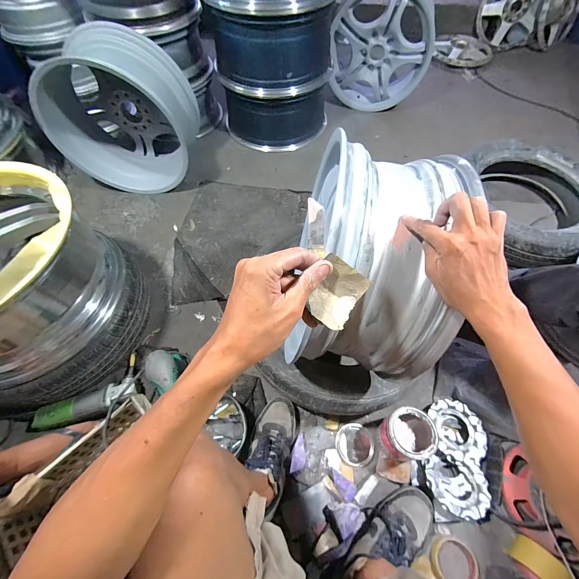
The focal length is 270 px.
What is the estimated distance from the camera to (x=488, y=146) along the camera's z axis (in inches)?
39.20

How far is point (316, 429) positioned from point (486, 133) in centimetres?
138.6

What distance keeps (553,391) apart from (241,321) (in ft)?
1.008

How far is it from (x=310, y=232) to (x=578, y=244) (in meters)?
0.955

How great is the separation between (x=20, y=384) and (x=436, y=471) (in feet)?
3.288

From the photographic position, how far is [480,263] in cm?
31.4

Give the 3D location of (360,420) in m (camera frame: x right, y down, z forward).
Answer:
(0.191, 0.349, 0.733)

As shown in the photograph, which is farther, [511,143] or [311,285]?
[511,143]

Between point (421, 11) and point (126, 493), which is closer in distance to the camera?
point (126, 493)

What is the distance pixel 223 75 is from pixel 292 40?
0.297 m

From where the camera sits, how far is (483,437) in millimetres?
669

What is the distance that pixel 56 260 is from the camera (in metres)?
0.557

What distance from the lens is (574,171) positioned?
926 millimetres

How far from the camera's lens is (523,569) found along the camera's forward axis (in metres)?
0.570

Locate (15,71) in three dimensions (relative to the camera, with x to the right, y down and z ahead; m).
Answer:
(-1.436, -1.144, 1.439)

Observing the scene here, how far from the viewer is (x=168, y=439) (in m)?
0.225

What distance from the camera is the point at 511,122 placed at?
118.1 cm

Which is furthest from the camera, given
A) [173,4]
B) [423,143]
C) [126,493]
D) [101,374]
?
[423,143]

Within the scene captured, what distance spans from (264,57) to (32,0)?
88.0cm

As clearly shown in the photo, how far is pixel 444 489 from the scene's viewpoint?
632 mm

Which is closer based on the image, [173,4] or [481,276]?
[481,276]

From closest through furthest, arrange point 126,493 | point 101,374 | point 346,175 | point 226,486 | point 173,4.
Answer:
point 126,493, point 226,486, point 346,175, point 101,374, point 173,4

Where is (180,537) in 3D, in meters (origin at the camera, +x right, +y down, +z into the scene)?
(-0.100, 0.229, 0.252)
